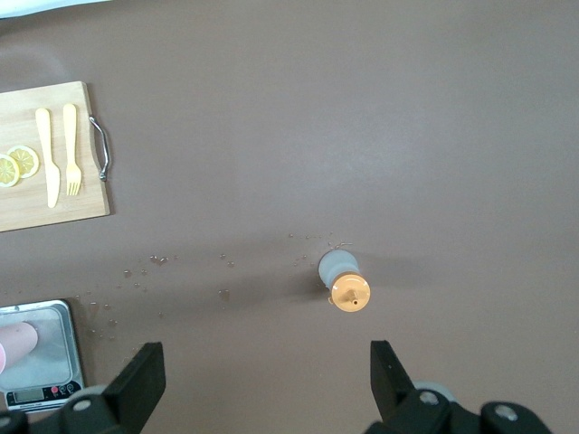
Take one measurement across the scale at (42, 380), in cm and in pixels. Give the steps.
Real size ≈ 20.1 cm
Edges: (30, 304), (45, 410)
Size in the image = √((45 − 30)² + (410 − 304)²) = 107 px
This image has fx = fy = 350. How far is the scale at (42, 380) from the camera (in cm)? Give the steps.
Distance from the camera = focal length × real size ÷ size in the image = 350 × 20.1 ÷ 107 = 65.7 cm
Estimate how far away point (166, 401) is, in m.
0.663
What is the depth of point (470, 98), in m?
0.611
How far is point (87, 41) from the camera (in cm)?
62.1
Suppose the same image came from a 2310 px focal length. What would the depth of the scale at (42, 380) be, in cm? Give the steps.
Distance from the camera = focal length × real size ÷ size in the image = 2310 × 20.1 ÷ 107 = 433.9 cm
